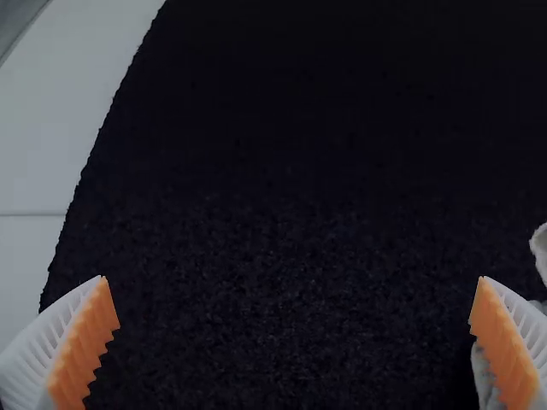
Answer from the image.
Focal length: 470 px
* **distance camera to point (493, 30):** 39.1 cm
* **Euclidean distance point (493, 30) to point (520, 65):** 5.9 cm
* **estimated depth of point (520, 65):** 35.7 cm
